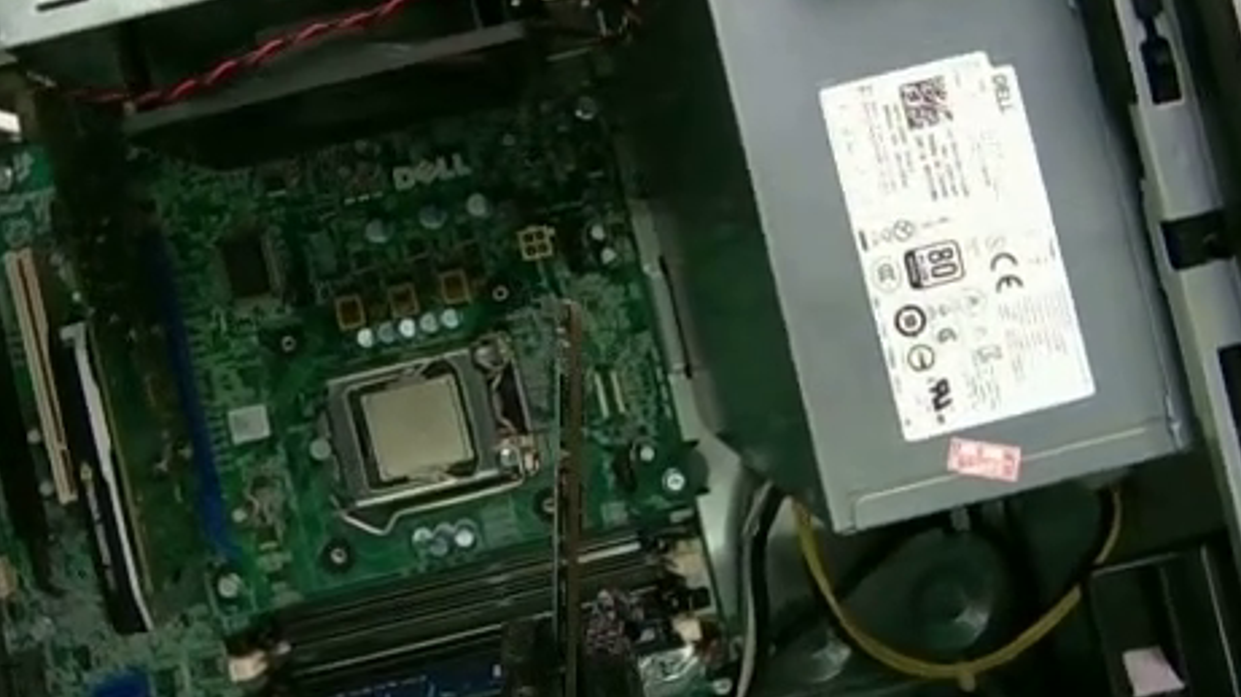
After a 90-degree clockwise rotation of the image, is the CPU socket positioned below or above the grey power supply?
A. below
B. above
B.
Which fits the blank to make this false, closer to or farther from: 'the CPU socket is ___ the camera than the grey power supply'?
A. closer to
B. farther from
A.
Which side edge of the frame is the grey power supply farthest from: left or right?
A. right
B. left
B.
Once the photo is flipped top to bottom, which side of the frame holds the green motherboard at (305, 429), left or right?
A. right
B. left
B.
In 'the CPU socket is ___ the camera than the grey power supply', which phrase, closer to or farther from, would make the sentence wrong?
A. farther from
B. closer to
B.
